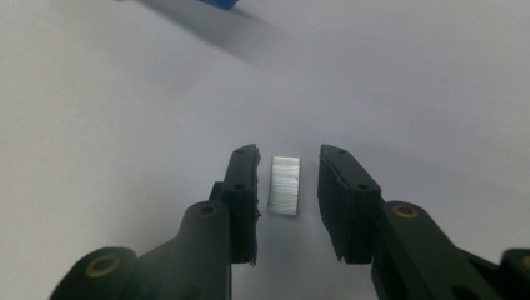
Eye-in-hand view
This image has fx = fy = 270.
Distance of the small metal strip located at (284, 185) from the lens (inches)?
The small metal strip located at (284, 185) has a depth from the camera of 4.5in.

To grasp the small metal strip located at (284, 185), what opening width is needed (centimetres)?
Side to side, the width of the small metal strip located at (284, 185) is about 1.2cm.

